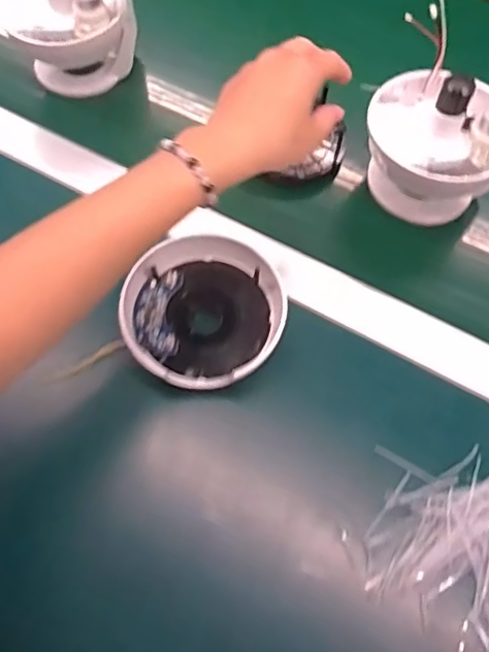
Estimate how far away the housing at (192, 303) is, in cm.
42.8
